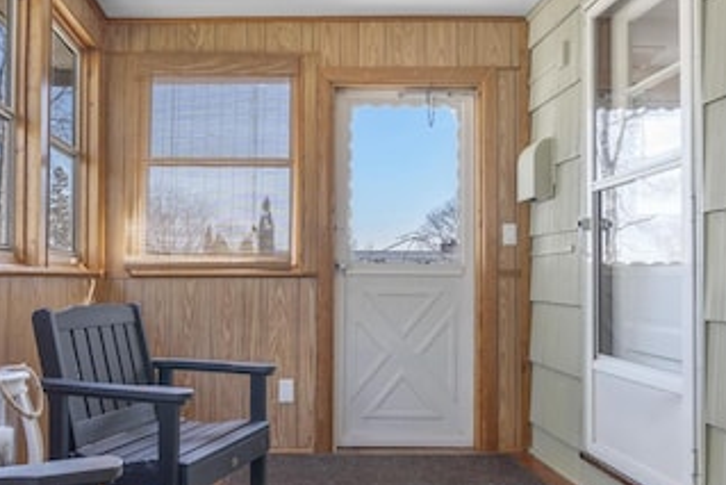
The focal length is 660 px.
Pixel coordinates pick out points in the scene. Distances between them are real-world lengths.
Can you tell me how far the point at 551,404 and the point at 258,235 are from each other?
5.92ft

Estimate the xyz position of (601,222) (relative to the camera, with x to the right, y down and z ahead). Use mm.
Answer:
(1038, -87, 3076)

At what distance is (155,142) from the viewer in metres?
3.70

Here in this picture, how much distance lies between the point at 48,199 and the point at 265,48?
1.56m

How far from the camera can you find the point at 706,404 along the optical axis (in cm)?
228

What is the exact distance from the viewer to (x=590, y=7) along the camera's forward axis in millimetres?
3170

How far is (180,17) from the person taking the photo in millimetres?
3725

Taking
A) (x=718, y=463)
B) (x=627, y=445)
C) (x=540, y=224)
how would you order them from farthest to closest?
(x=540, y=224), (x=627, y=445), (x=718, y=463)

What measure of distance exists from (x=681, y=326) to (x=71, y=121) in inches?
115

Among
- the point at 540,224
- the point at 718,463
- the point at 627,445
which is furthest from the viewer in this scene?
the point at 540,224

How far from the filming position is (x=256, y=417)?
2634 mm

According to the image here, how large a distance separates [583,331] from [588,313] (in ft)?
0.33

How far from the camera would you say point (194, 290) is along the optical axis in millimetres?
3639

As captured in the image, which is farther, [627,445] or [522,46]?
[522,46]

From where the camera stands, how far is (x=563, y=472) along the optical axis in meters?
3.34

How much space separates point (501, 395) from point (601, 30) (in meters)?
1.95

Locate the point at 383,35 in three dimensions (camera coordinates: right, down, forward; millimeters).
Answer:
(94, -1183, 3843)

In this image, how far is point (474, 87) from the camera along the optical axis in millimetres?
3901

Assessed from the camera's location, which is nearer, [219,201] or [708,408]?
[708,408]

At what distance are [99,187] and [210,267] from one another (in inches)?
30.3

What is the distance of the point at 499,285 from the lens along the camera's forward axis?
382 centimetres

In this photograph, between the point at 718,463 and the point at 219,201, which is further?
the point at 219,201

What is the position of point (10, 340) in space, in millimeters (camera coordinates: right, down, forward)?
(-1352, 374, 2363)
